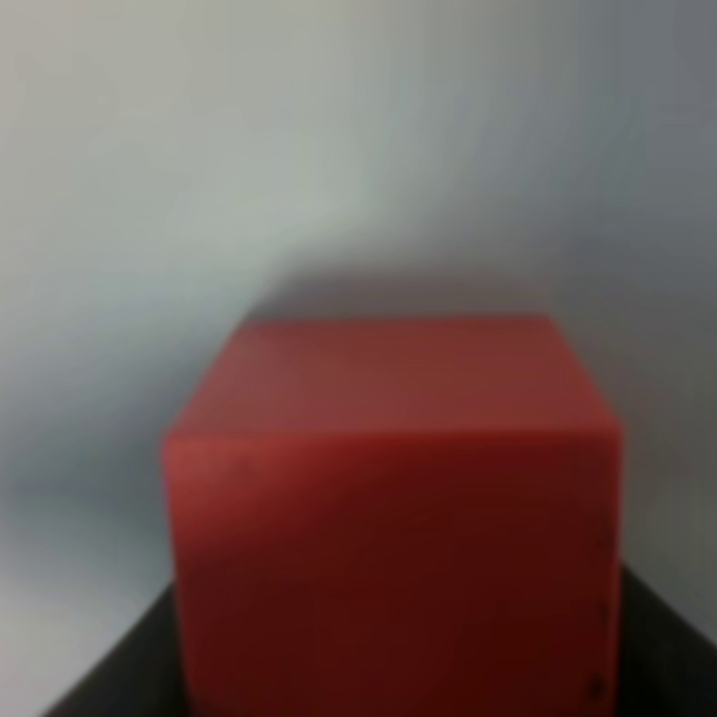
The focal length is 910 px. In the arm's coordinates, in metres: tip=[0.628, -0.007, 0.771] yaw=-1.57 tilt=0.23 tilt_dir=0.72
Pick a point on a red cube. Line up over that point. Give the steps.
Red cube: at (390, 514)
Where the gripper would land: (380, 586)
Offset right in the image ≈ 0.004 m
Offset up in the image ≈ 0.021 m
Image right, in the arm's axes = (cos(yaw), sin(yaw)) = (cos(-1.57), sin(-1.57)) = (0.001, -1.000)
Image up, in the arm's axes = (-sin(yaw), cos(yaw)) = (1.000, 0.001)
Move = offset right × image right + offset up × image up = 0.004 × (0.001, -1.000) + 0.021 × (1.000, 0.001) = (0.021, -0.004) m
Goal = tip + move = (0.628, -0.007) + (0.021, -0.004) = (0.649, -0.011) m
Length of the move = √(0.021² + (-0.004)²) = 0.021 m
Lined up before moving (within 0.02 m)? 0.021 ≥ 0.02, so no
